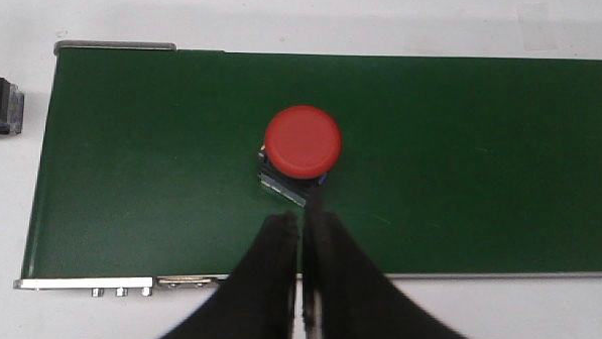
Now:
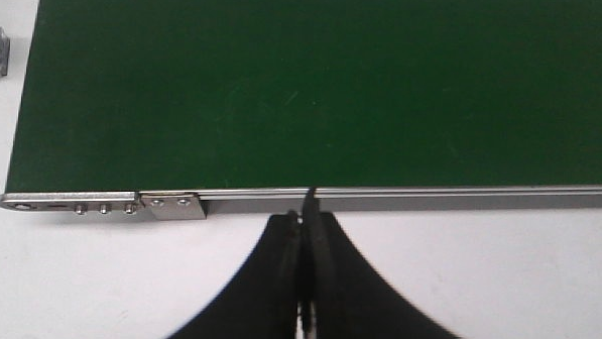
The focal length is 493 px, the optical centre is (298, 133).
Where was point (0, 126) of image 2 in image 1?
[15, 187]
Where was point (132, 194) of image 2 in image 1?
[150, 280]
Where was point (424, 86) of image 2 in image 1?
[449, 163]
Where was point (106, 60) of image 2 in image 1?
[124, 133]
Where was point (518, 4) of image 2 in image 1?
[548, 73]
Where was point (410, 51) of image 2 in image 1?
[436, 125]
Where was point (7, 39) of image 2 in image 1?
[22, 95]
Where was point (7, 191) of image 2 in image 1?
[23, 276]
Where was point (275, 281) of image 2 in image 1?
on the gripper
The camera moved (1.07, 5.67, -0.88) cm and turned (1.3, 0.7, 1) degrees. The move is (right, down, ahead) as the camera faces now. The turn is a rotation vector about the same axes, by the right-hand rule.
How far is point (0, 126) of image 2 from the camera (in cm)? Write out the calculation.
Same point in image 1: (15, 187)
Lens distortion: small
Corrected for the turn = (15, 187) rotated by (-1.3, -0.7, -1) degrees = (7, 204)
Disparity in y = 204 - 126 = 78 px
Pixels from centre = 204 - 133 = 71 px
Depth = (focal length * move down - pixels from centre * move ahead) / disparity = (493 * 5.67 - 71 * (-0.88)) / 78 = (2795.31 - (-62.48)) / 78 = 2857.79 / 78 = 36.6 cm
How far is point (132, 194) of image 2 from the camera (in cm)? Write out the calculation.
Same point in image 1: (150, 280)
Lens distortion: small
Corrected for the turn = (150, 280) rotated by (-1.3, -0.7, -1) degrees = (145, 295)
Disparity in y = 295 - 194 = 101 px
Pixels from centre = 295 - 133 = 162 px
Depth = (focal length * move down - pixels from centre * move ahead) / disparity = (493 * 5.67 - 162 * (-0.88)) / 101 = (2795.31 - (-142.56)) / 101 = 2937.87 / 101 = 29.1 cm
